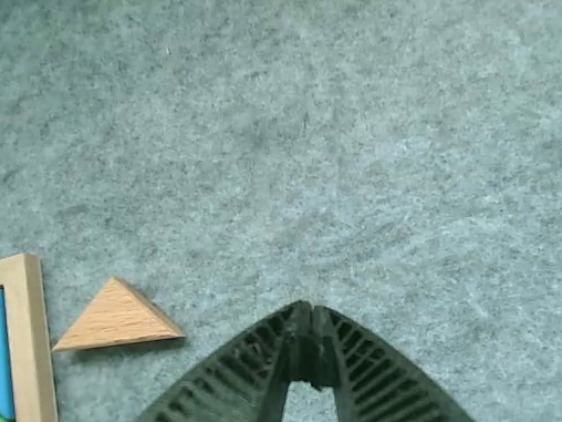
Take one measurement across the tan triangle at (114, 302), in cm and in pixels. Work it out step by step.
Real span ≈ 2.4 cm
Opposite edges: (111, 278), (119, 343)
Span in pixels = √((119 − 111)² + (343 − 278)²) = 65 px
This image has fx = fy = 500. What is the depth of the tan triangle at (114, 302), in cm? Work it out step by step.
Distance from the camera = focal length × real span ÷ span in pixels = 500 × 2.4 ÷ 65 = 18.5 cm
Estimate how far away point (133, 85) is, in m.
0.214
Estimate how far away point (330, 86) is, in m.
0.201
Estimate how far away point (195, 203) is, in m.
0.196
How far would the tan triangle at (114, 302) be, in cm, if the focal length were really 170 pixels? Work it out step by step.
Distance from the camera = focal length × real span ÷ span in pixels = 170 × 2.4 ÷ 65 = 6.3 cm
